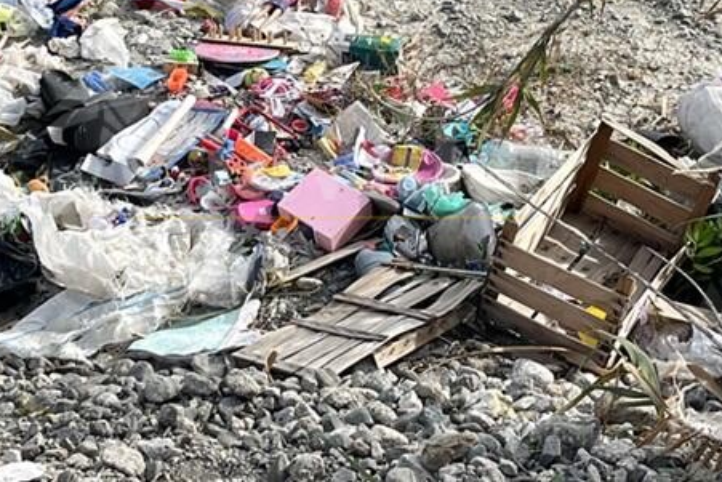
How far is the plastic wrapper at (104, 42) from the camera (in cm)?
532.8
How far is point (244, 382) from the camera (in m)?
3.37
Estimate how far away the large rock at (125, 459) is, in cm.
309.6
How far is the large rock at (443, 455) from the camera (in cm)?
297.9
